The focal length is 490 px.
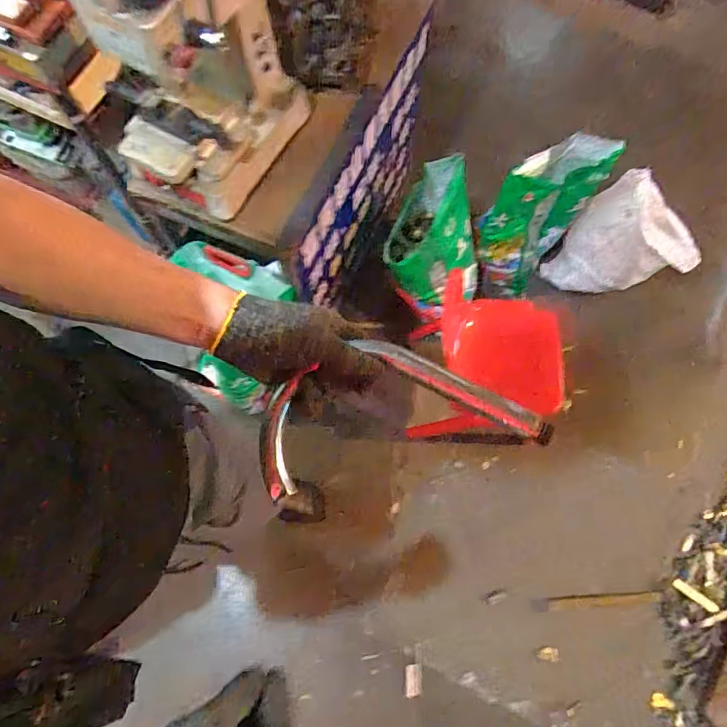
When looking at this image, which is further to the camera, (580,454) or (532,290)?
(532,290)

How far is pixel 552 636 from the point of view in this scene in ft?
3.930

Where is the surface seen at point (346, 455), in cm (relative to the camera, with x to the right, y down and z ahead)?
(-4.5, 24.4, 130.0)

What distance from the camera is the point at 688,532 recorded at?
1374mm

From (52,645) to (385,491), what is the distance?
0.946 metres

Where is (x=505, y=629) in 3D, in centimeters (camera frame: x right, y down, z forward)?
(34.8, 65.4, 120.1)

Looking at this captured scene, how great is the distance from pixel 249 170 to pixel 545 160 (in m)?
0.808

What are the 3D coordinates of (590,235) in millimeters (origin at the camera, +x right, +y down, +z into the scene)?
(662, -374, 1424)

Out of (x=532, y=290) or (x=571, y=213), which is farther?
(x=532, y=290)

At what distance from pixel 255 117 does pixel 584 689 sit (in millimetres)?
1442

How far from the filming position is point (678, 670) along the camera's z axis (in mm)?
1252

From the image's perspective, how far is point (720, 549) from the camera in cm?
138.0

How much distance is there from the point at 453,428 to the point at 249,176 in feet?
2.590

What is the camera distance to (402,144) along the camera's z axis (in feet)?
4.325

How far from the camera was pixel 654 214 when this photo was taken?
1.314m

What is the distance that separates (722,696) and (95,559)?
1.569m

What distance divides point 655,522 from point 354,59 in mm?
1371

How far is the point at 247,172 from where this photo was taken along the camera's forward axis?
793mm

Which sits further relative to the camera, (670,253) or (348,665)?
(670,253)

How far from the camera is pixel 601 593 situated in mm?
1247

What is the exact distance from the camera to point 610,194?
4.384 ft

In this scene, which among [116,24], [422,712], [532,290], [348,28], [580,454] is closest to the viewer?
[116,24]

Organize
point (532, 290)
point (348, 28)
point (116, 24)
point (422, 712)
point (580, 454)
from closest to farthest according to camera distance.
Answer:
1. point (116, 24)
2. point (348, 28)
3. point (422, 712)
4. point (580, 454)
5. point (532, 290)
